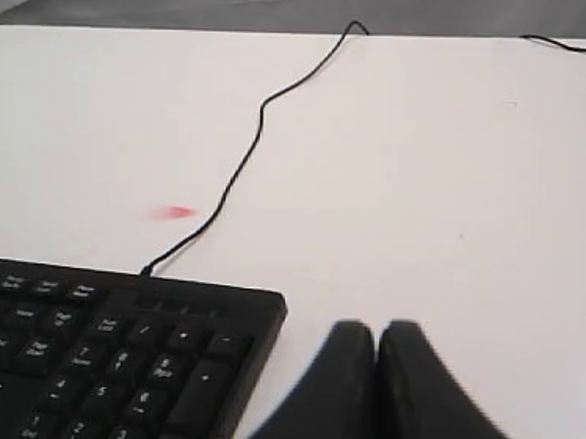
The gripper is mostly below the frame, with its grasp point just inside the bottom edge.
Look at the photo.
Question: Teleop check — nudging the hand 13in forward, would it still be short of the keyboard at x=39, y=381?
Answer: no

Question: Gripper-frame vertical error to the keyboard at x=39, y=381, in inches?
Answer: down 4.4in

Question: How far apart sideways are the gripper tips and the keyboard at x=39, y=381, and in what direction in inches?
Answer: left 5.4in

